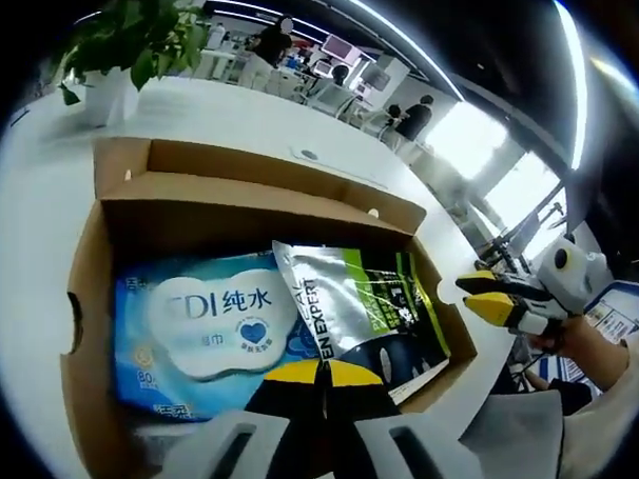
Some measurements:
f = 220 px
### Which one is more in the foreground, the spot at x=262, y=315 or the spot at x=256, y=253?
The spot at x=262, y=315

### The spot at x=388, y=400 closer than the spot at x=245, y=373? Write 1 for yes and 0 for no.
1

### Say which is nearer to the lens: the spot at x=432, y=360 or the spot at x=514, y=278.
The spot at x=432, y=360

### Distance of the spot at x=514, y=278 relative to the spot at x=388, y=400? (in centimeters)
22.8 centimeters

### What's the z-distance of the spot at x=258, y=316 from the camera? (in centimeters)
13.6 centimeters

